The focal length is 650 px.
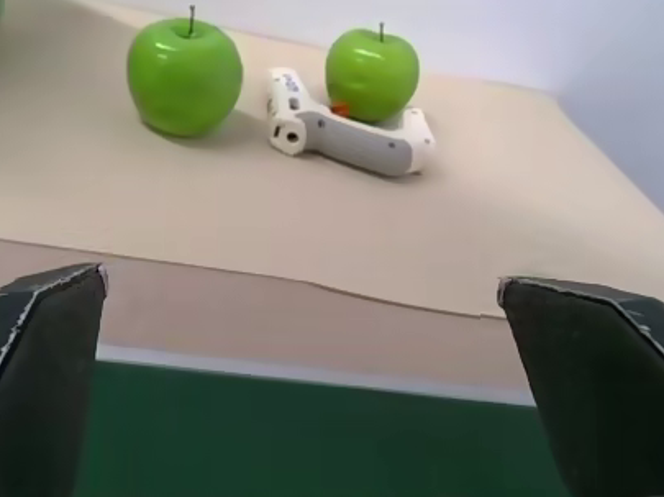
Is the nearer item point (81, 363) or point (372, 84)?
point (81, 363)

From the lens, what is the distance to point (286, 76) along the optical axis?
0.483m

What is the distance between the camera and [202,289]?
0.307 meters

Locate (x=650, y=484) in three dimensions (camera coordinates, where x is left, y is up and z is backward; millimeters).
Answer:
(-34, -26, -74)

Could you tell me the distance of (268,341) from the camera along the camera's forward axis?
293mm

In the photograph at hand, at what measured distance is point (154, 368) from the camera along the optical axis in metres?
0.202

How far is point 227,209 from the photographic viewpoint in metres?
0.365

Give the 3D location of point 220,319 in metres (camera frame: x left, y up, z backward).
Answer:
(0.051, -0.032, -0.294)

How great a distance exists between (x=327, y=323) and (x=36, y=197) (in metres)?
0.163

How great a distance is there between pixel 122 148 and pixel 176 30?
8.3 cm

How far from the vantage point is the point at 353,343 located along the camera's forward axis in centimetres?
31.0

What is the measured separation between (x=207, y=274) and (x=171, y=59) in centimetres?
14.9

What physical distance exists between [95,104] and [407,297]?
241mm

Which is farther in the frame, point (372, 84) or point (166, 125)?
point (372, 84)

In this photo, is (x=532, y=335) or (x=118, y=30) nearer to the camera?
(x=532, y=335)

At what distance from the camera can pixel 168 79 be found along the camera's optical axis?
0.385m

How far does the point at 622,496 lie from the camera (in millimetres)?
78

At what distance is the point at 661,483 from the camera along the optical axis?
7.2cm

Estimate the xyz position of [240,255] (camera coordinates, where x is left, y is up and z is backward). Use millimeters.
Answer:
(48, -3, -337)

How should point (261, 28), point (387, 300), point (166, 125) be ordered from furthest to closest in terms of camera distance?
1. point (261, 28)
2. point (166, 125)
3. point (387, 300)

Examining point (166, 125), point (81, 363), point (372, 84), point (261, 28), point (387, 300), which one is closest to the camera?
point (81, 363)

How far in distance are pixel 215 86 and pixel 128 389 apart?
24.9 cm

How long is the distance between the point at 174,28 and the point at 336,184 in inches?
5.60
